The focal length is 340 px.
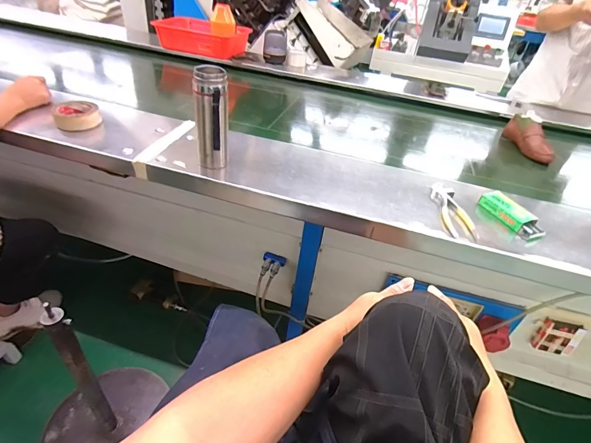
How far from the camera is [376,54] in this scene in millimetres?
2139

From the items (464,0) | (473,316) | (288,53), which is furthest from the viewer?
(464,0)

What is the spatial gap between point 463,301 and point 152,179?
2.808 feet

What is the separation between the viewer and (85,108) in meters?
0.85

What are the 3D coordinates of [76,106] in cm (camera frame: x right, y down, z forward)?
(-55.5, -29.0, 85.4)

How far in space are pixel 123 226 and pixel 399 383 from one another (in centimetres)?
106.9

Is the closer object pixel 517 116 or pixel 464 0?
pixel 517 116

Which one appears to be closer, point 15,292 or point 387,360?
point 387,360

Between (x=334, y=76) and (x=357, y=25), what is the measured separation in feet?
0.92

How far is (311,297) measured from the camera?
104.4cm

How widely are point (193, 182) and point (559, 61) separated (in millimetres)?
1555

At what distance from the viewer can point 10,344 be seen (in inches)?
43.80

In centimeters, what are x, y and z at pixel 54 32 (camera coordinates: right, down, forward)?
(-111.0, -86.7, 155.4)

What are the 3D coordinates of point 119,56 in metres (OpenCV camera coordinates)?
(-1.051, -0.988, 2.016)

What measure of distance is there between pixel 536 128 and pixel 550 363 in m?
0.73

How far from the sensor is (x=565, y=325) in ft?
2.85

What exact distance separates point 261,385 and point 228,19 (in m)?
1.52

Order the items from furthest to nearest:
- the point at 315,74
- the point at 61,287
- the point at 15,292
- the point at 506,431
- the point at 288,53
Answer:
the point at 315,74 → the point at 288,53 → the point at 61,287 → the point at 15,292 → the point at 506,431

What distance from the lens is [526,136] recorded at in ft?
3.65

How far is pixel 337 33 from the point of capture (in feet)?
5.89

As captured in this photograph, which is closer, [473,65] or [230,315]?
[230,315]

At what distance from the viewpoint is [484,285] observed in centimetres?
87.3

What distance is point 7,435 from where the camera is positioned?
108.6 cm
